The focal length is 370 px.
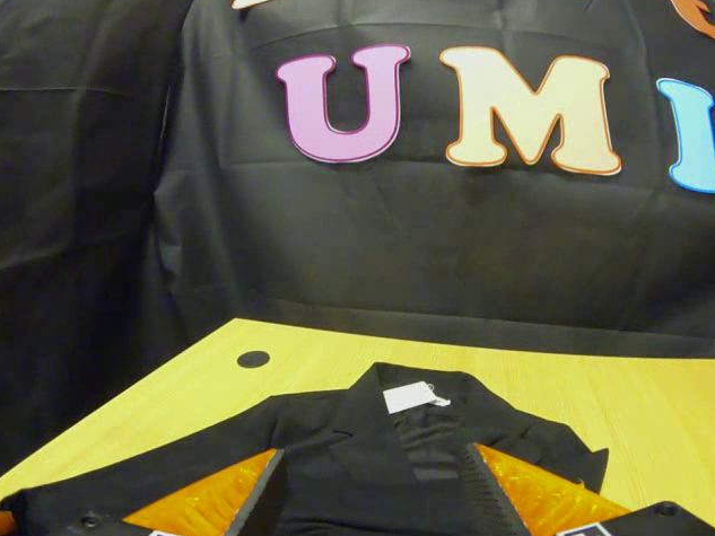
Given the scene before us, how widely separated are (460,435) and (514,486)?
11.50 inches

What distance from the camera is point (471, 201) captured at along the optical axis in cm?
71.8

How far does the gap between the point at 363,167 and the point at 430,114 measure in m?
0.192

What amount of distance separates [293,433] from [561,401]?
1.167 ft

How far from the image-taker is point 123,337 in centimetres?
80.2

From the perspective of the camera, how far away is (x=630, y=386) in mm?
423

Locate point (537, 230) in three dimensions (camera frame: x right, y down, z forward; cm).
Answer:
(35.7, -9.7, 68.8)

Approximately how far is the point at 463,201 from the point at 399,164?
0.157m

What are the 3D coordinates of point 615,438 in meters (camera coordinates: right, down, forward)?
(0.311, 0.215, 0.320)

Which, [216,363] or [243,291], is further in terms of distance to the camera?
[243,291]

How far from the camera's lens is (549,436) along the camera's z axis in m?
0.331

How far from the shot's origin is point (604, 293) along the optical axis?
0.665 metres

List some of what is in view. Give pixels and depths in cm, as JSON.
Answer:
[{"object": "sleeve", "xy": [138, 472], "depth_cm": 27.8}, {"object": "jacket", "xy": [375, 448], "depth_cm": 33.9}]

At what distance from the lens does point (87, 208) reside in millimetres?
680

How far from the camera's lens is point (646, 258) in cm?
61.5

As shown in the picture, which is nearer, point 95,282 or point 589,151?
point 589,151

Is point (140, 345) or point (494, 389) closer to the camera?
point (494, 389)

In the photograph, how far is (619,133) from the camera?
0.578m
